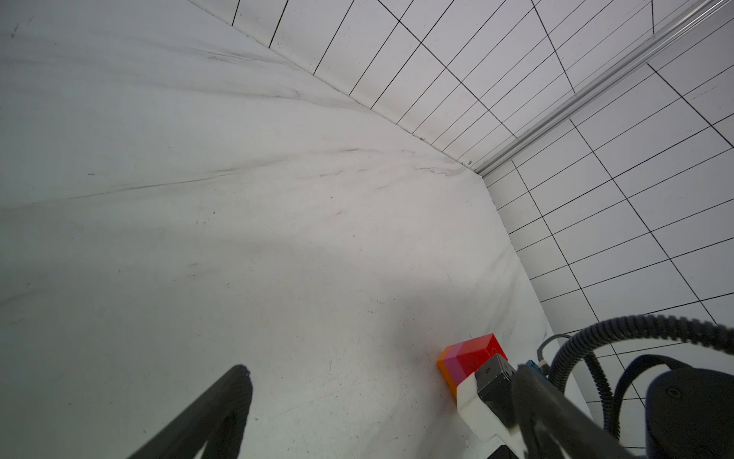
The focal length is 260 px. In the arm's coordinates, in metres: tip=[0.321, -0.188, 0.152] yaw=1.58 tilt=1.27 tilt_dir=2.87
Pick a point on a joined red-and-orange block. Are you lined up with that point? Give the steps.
Joined red-and-orange block: pixel (462, 357)
Where the gripper would land if lowered straight down: (248, 414)
Error right in the picture ≈ 0.200 m
Error up in the picture ≈ 0.059 m
Picture right, in the arm's axes = (cos(yaw), sin(yaw)) = (cos(1.58), sin(1.58)) = (-0.009, 1.000)
Picture up, in the arm's axes = (-sin(yaw), cos(yaw)) = (-1.000, -0.009)
Move = error right × picture right + error up × picture up = 0.200 × (-0.009, 1.000) + 0.059 × (-1.000, -0.009) = (-0.061, 0.199) m
New position = tip + move = (0.321, -0.188) + (-0.061, 0.199) = (0.260, 0.011) m
Length of the move = √((-0.061)² + 0.199²) = 0.208 m
Lined up (within 0.02 m)? 0.208 ≥ 0.02, so no
